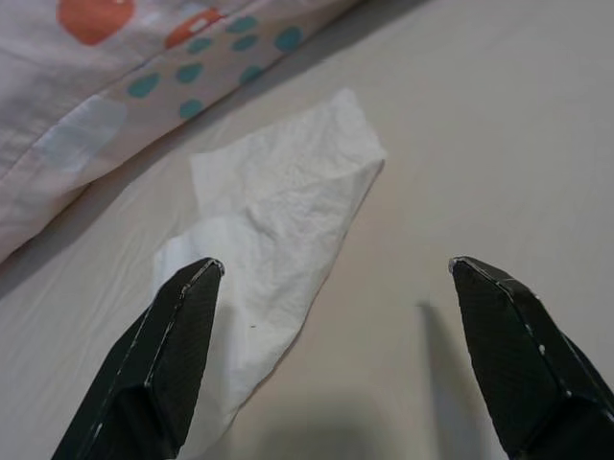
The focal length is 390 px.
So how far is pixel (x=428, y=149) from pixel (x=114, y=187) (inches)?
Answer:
7.3 inches
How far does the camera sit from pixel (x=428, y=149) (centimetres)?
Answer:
17.5 centimetres
